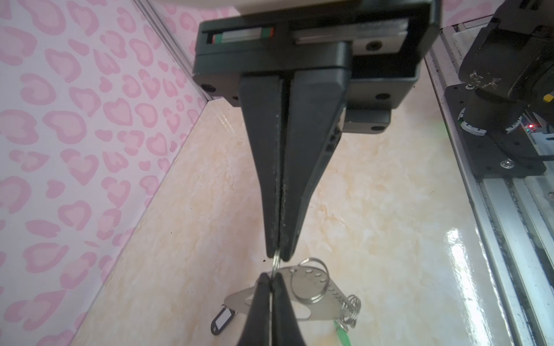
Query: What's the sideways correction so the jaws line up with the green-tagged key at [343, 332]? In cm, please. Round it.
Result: Seen from the wrist camera, the green-tagged key at [343, 332] is offset from the fingertips by 10 cm right.
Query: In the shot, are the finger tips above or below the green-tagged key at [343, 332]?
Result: In the shot, the finger tips are above the green-tagged key at [343, 332].
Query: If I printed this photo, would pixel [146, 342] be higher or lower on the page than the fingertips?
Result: Pixel [146, 342] is lower in the photo.
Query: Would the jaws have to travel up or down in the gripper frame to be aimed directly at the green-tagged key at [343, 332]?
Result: In the gripper frame, pointing straight at the green-tagged key at [343, 332] requires the gripper to move down.
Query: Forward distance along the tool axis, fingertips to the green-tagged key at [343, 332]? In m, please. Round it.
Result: The forward offset of the green-tagged key at [343, 332] from the gripper's fingertips along the gripper's axis is 0.08 m.
